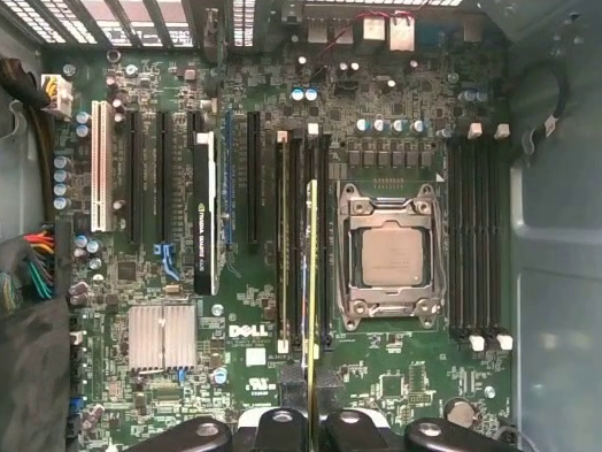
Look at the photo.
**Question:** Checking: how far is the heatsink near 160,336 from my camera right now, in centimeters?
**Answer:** about 30.0 centimeters

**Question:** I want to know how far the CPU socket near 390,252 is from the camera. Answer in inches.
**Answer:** about 12.6 inches

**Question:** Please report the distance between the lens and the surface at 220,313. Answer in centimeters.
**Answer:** about 31.3 centimeters

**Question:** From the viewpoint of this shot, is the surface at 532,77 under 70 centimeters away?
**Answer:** yes

